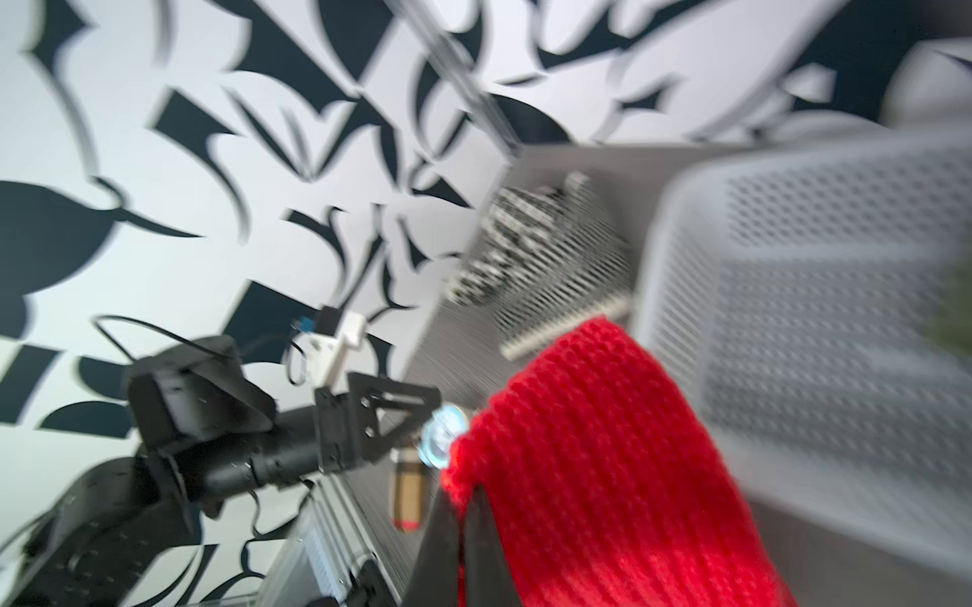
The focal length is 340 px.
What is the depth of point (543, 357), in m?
0.109
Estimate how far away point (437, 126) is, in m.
0.616
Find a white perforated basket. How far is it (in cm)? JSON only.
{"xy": [808, 249], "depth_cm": 33.3}
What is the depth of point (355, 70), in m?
0.512
